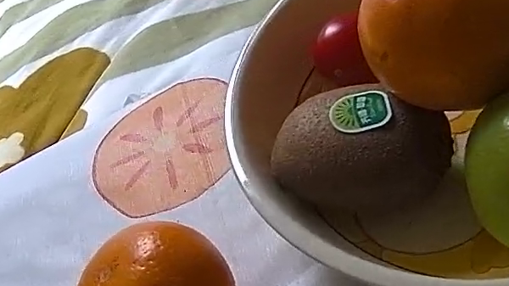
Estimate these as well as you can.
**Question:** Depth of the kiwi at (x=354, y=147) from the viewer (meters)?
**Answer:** 0.205 meters or so.

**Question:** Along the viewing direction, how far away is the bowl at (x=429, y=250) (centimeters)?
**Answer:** Depth: 20.7 centimeters.

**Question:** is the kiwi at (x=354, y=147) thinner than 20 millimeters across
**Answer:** No.

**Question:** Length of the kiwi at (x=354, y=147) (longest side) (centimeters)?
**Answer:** It measures roughly 6.3 centimeters.

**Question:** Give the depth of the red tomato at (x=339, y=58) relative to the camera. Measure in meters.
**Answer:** Somewhere near 0.260 meters.

